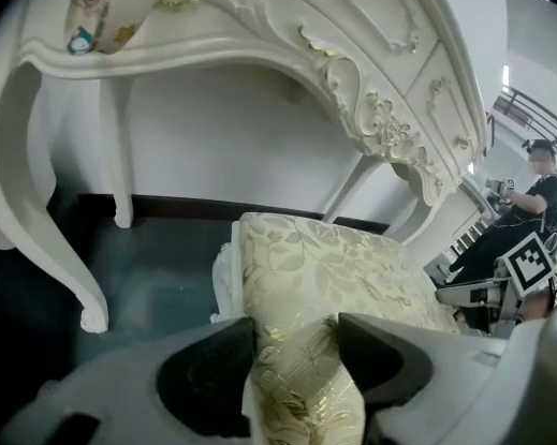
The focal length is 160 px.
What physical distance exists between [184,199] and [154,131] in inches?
11.08

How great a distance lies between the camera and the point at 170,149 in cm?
47.6

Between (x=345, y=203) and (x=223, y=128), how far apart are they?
636 millimetres

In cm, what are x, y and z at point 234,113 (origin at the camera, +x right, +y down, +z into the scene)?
(-14.1, -34.6, 46.6)

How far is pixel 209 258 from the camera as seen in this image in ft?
1.902

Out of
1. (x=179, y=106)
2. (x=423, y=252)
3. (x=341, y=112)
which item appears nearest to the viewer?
(x=341, y=112)

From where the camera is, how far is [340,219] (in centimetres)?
106.0

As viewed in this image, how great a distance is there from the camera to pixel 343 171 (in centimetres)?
76.1

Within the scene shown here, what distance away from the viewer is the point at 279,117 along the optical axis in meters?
0.516

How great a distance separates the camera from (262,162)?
62.1 cm

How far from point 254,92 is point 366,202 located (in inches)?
35.95

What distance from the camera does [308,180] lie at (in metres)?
0.749

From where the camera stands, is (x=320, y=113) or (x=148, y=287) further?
(x=320, y=113)

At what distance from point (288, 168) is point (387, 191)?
0.781 metres

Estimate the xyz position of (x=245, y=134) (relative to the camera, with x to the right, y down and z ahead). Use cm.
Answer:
(-11.5, -30.1, 52.7)

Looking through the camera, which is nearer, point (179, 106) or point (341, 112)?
point (341, 112)

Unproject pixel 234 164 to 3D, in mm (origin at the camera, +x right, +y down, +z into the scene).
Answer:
(-164, -217, 594)

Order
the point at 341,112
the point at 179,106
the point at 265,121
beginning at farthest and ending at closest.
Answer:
the point at 265,121
the point at 179,106
the point at 341,112

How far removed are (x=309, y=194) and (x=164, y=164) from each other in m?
0.636

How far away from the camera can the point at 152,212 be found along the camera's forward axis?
0.599 metres

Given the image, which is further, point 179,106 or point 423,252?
point 423,252

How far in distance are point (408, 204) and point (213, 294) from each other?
63.11 inches

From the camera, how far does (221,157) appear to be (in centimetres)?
55.7
